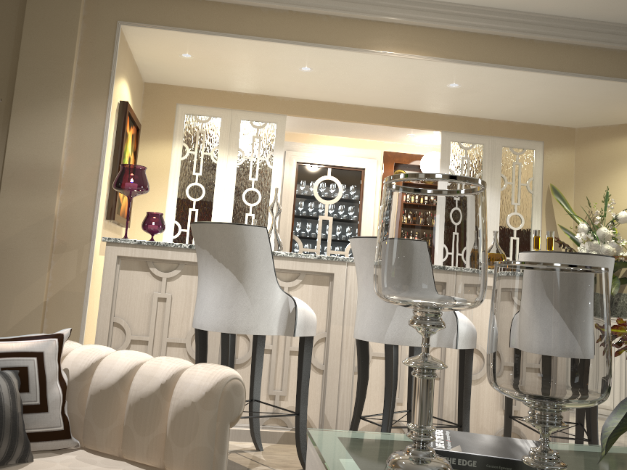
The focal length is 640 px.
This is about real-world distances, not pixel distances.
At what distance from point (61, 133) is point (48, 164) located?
0.17 metres

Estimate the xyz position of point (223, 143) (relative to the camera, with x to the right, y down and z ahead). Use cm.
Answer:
(-65, -66, 458)

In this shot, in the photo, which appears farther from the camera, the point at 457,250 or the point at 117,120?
the point at 117,120

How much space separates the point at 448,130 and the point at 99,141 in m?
2.60

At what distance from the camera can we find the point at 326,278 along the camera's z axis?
310 centimetres

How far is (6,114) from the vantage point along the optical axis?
3.33 metres

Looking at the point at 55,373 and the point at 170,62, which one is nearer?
the point at 55,373

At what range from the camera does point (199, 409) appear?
1.28 meters

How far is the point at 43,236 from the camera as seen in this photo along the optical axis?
10.7ft

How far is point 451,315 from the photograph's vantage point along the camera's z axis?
2560 millimetres

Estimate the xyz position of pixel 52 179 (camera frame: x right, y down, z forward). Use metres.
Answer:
(-1.36, -0.29, 3.29)

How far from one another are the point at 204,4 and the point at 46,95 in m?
0.99

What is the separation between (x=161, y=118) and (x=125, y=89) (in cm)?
69

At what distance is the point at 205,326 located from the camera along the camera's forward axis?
2.43 meters

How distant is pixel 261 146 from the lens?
4617mm

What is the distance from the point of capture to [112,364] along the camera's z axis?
1.43 meters

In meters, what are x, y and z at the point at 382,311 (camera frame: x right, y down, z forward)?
(0.27, 0.30, 2.52)

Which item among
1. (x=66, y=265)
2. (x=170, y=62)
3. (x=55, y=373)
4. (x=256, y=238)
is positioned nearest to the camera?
(x=55, y=373)

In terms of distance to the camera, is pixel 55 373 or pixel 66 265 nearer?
pixel 55 373

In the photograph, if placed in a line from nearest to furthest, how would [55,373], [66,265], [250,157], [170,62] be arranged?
[55,373]
[66,265]
[170,62]
[250,157]

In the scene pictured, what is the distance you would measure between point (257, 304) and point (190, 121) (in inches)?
97.9

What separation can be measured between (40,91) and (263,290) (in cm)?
181

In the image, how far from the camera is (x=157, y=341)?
297 centimetres
